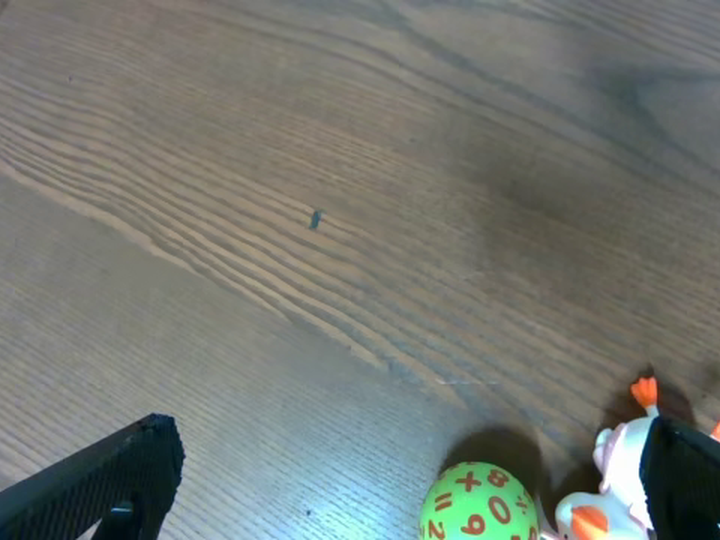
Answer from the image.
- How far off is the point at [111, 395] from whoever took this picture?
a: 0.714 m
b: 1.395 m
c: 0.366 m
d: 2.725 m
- c
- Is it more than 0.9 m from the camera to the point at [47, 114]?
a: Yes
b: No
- b
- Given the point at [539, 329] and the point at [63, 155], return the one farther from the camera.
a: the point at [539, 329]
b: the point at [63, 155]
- b
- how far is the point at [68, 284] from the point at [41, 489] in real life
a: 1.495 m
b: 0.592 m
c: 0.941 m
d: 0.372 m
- d
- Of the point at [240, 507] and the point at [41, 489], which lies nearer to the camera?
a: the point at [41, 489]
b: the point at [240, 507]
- a
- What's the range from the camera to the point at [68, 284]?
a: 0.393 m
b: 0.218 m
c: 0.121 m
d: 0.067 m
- a
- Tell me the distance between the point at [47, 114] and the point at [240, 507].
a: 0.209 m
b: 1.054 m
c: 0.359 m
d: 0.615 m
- c
